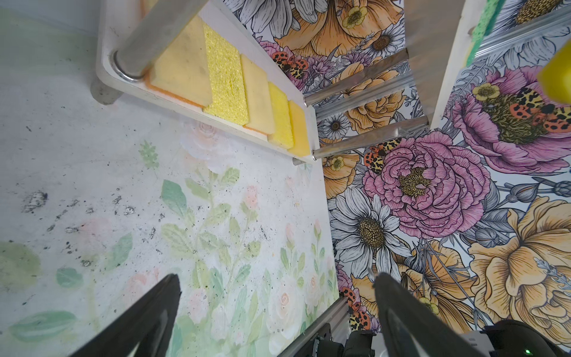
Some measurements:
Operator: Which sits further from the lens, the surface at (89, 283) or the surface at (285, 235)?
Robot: The surface at (285, 235)
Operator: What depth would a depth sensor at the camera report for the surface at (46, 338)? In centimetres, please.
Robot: 16.1 centimetres
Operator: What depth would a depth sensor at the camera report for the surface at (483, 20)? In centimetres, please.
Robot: 18.2 centimetres
